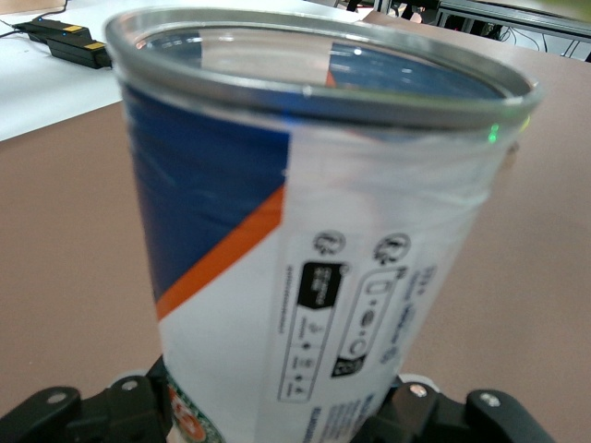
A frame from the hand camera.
You're looking through the wrist camera. How would you move to aim straight at the can seen at (319, 156)? -> 14 millimeters to the right, then 83 millimeters up
